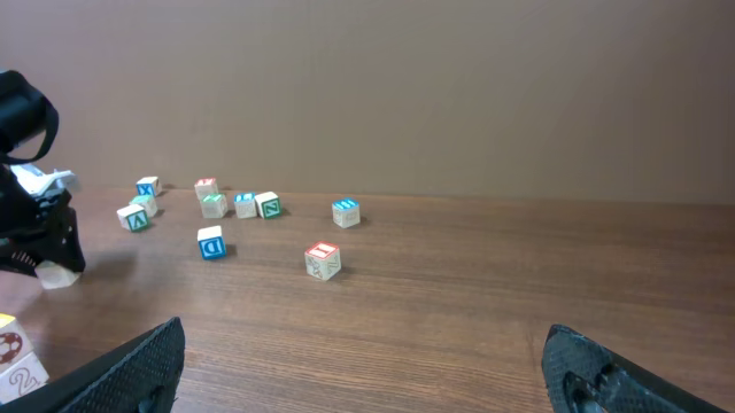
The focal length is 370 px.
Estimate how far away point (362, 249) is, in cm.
48.7
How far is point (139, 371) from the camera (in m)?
0.08
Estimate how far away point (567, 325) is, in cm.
34.8
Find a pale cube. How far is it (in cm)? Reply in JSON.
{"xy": [323, 254], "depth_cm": 42.7}
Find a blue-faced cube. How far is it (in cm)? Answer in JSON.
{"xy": [210, 239], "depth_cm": 47.8}
